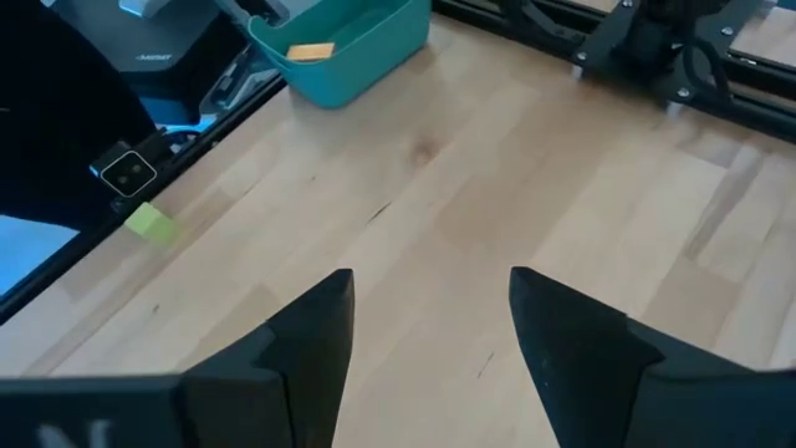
The green block width? I need it in cm. No need to be exact. Return JSON.
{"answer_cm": 3}

The green block is how far from the camera? I need it in cm. No need to be exact. Return JSON.
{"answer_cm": 40}

